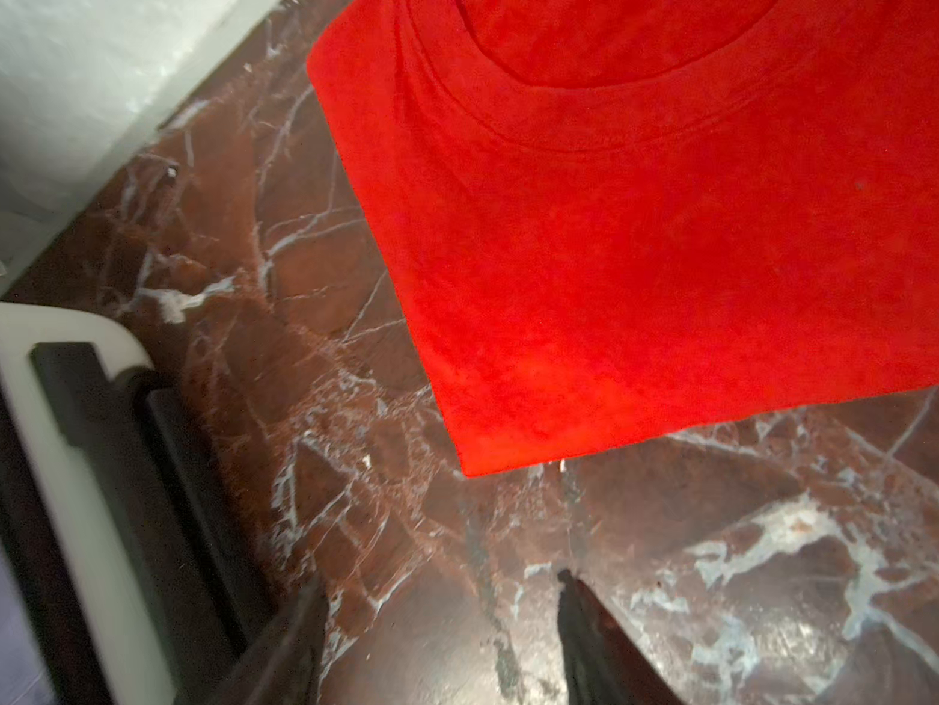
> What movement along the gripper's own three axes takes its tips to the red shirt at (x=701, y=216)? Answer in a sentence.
It needs 10.1cm to the right, 6.6cm up and 9.5cm forward.
